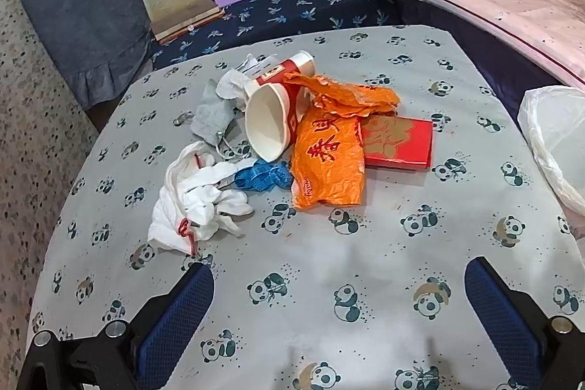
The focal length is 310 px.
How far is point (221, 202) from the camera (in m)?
0.298
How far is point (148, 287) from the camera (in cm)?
25.9
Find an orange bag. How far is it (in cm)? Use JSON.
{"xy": [328, 150], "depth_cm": 29.9}
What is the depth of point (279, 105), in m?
0.303
